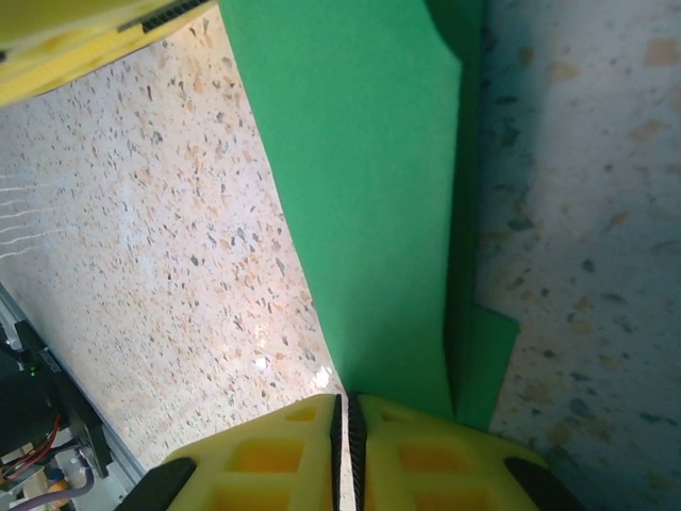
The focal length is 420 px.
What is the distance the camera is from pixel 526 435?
0.066 m

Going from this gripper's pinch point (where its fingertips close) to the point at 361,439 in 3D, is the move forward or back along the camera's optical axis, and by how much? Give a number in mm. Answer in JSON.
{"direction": "back", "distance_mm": 21}

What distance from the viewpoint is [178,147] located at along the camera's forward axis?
11.2cm

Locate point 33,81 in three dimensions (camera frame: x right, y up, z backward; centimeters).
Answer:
(-5.8, 3.3, -7.7)

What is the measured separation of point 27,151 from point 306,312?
215mm

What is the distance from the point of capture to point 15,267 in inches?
14.79

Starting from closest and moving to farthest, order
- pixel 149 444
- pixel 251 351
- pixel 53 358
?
pixel 251 351 → pixel 149 444 → pixel 53 358

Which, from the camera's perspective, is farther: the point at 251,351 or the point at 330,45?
the point at 251,351

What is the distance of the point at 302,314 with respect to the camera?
0.097m

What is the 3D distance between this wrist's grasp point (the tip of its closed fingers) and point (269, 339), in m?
0.030

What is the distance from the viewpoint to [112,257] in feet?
0.585

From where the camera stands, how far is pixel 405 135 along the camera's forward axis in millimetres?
63

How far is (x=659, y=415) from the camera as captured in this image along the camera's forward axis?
52 millimetres

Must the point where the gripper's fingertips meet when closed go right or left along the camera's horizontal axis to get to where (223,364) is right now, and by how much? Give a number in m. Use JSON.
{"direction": "left", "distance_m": 0.040}

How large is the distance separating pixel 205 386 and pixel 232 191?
3.34 inches

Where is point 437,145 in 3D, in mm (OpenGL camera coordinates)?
(14, 17, -61)

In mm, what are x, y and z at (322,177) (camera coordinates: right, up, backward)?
(-4, 15, -77)

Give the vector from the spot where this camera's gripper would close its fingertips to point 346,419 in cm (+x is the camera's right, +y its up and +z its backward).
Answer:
(0.0, -0.3, -0.5)

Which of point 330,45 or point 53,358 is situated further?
point 53,358

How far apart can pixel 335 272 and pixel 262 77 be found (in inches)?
1.59

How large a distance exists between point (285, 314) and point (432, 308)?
43mm

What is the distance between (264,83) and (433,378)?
0.210ft

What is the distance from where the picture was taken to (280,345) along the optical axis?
10.8cm

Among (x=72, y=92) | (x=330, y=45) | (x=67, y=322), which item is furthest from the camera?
(x=67, y=322)

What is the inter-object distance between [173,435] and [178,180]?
0.463ft

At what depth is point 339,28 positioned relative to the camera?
0.064 m

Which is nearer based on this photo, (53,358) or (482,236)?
(482,236)
